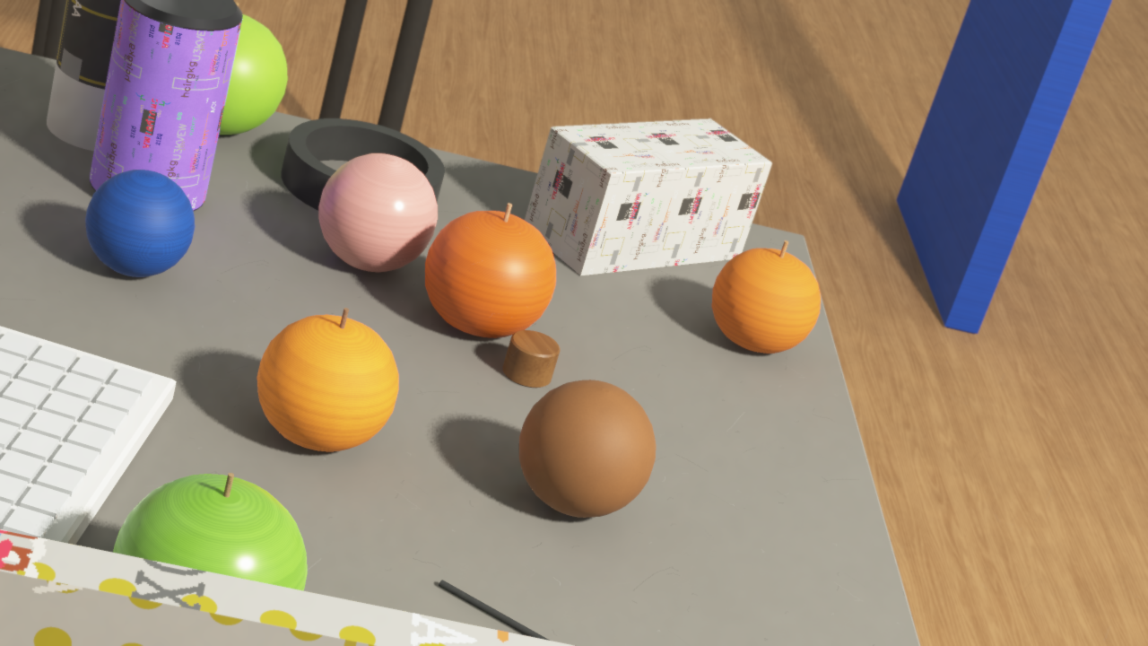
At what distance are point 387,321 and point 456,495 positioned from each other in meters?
0.165

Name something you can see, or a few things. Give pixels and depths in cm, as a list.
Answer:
- ball (378, 213): 116.8 cm
- cylinder (531, 359): 113.2 cm

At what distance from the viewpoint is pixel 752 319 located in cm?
121.9

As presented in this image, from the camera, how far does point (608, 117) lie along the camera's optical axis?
323.9cm

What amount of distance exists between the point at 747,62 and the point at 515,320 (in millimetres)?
2542

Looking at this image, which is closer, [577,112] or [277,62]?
[277,62]

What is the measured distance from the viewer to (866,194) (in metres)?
3.244

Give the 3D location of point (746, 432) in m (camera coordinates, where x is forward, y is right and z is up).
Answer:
(1.161, 0.094, -0.060)

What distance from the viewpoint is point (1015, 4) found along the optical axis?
9.479 ft

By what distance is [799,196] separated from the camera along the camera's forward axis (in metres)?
3.165

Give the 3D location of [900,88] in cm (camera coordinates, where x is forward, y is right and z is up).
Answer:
(372.6, 57.1, 41.1)

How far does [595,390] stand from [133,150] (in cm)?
32.4

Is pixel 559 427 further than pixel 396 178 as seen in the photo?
No

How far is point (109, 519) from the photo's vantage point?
937mm

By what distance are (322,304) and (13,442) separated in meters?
0.252

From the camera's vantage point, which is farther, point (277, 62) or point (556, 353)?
point (277, 62)

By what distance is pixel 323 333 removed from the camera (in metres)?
1.006

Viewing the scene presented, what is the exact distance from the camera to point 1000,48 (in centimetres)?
291.3
